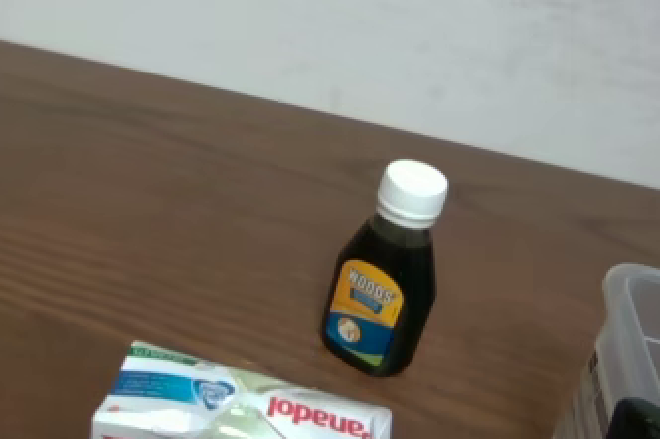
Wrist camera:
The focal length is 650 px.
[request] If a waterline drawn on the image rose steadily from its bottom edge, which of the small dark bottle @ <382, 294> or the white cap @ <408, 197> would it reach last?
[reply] the white cap
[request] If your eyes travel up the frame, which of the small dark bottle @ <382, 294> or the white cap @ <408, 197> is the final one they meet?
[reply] the white cap
